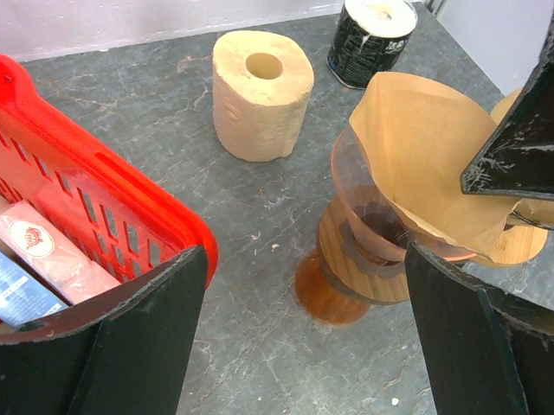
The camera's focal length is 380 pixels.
**Give the pixel coordinates of the wooden stand.**
(345, 277)

**Point to the paper roll, then give the depth in cm.**
(263, 82), 39.3 centimeters

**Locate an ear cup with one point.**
Not in the image

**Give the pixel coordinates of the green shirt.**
Not found

